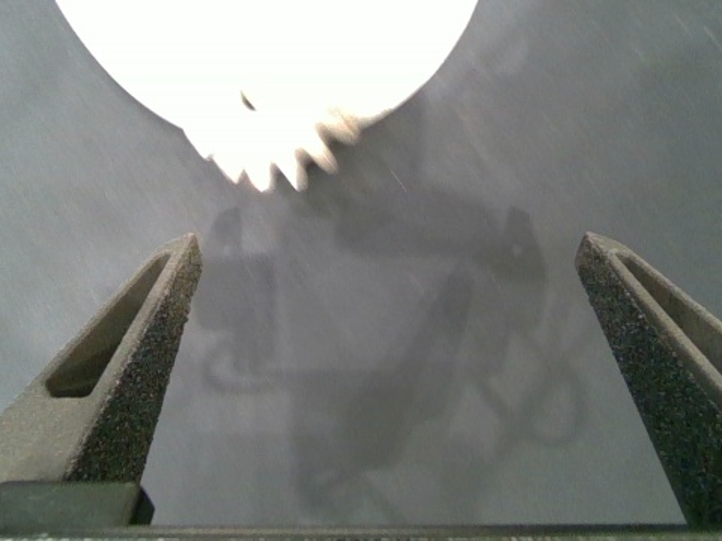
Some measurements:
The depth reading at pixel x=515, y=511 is 22 centimeters.
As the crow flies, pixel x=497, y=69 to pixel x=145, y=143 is 12 centimeters.
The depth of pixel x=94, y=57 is 16 centimeters.
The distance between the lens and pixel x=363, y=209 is 18 centimeters.
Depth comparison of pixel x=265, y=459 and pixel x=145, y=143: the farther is pixel x=265, y=459.
